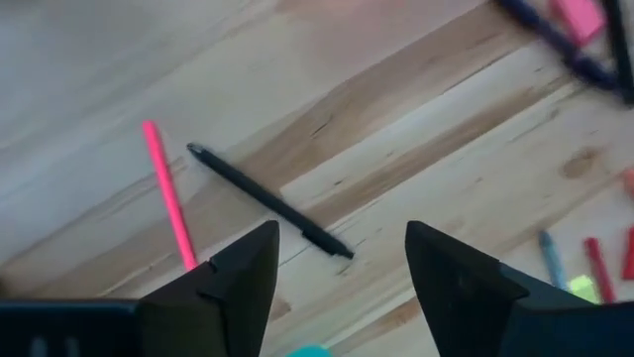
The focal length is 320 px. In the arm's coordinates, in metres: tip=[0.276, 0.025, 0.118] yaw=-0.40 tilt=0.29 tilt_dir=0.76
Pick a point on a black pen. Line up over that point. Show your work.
Black pen: at (313, 233)
Going straight down, the gripper lands at: (312, 191)
Offset right in the image ~ 0.000 m
Offset up in the image ~ -0.031 m
Image right, in the arm's axes = (cos(yaw), sin(yaw)) = (cos(-0.40), sin(-0.40)) = (0.921, -0.389)
Image up, in the arm's axes = (-sin(yaw), cos(yaw)) = (0.389, 0.921)
Move = offset right * image right + offset up * image up = 0.000 * (0.921, -0.389) + (-0.031) * (0.389, 0.921) = (-0.012, -0.029) m
Target = tip + move = (0.276, 0.025) + (-0.012, -0.029) = (0.264, -0.004) m
Length of the move = sqrt((-0.012)**2 + (-0.029)**2) = 0.031 m
Lined up before moving (within 0.02 m)? 0.031 >= 0.02, so no
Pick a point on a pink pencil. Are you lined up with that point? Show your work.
Pink pencil: at (151, 129)
Going straight down, the gripper lands at: (312, 191)
Offset right in the image ~ -0.114 m
Offset up in the image ~ 0.047 m
Image right, in the arm's axes = (cos(yaw), sin(yaw)) = (cos(-0.40), sin(-0.40)) = (0.921, -0.389)
Image up, in the arm's axes = (-sin(yaw), cos(yaw)) = (0.389, 0.921)
Move = offset right * image right + offset up * image up = -0.114 * (0.921, -0.389) + 0.047 * (0.389, 0.921) = (-0.087, 0.088) m
Target = tip + move = (0.276, 0.025) + (-0.087, 0.088) = (0.189, 0.113) m
Length of the move = sqrt((-0.087)**2 + 0.088**2) = 0.124 m
Lined up (within 0.02 m)? 0.124 >= 0.02, so no
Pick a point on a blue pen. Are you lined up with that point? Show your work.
Blue pen: at (547, 244)
Going straight down, the gripper lands at: (312, 191)
Offset right in the image ~ 0.198 m
Offset up in the image ~ -0.049 m
Image right, in the arm's axes = (cos(yaw), sin(yaw)) = (cos(-0.40), sin(-0.40)) = (0.921, -0.389)
Image up, in the arm's axes = (-sin(yaw), cos(yaw)) = (0.389, 0.921)
Move = offset right * image right + offset up * image up = 0.198 * (0.921, -0.389) + (-0.049) * (0.389, 0.921) = (0.163, -0.122) m
Target = tip + move = (0.276, 0.025) + (0.163, -0.122) = (0.439, -0.097) m
Length of the move = sqrt(0.163**2 + (-0.122)**2) = 0.204 m
Lined up (within 0.02 m)? 0.204 >= 0.02, so no
